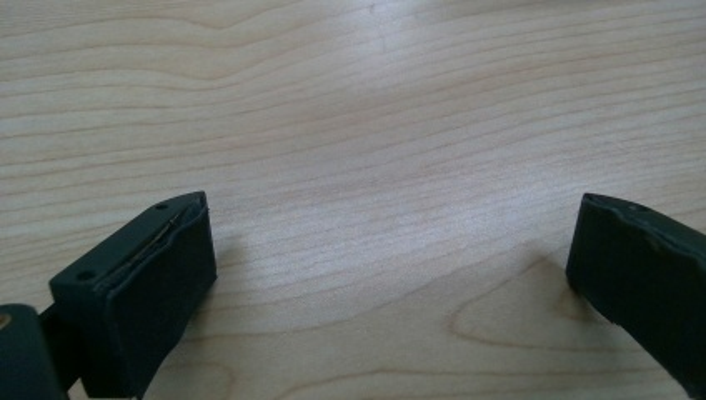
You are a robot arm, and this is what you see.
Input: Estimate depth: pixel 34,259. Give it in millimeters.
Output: 100
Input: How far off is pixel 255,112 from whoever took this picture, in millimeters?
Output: 120
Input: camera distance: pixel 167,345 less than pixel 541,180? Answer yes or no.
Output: yes
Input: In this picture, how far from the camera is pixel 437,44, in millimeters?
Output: 132
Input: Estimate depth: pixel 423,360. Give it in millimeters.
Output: 88
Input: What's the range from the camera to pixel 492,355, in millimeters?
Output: 88
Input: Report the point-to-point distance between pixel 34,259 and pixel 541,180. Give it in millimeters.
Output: 148
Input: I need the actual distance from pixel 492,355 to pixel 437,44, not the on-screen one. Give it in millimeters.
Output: 105
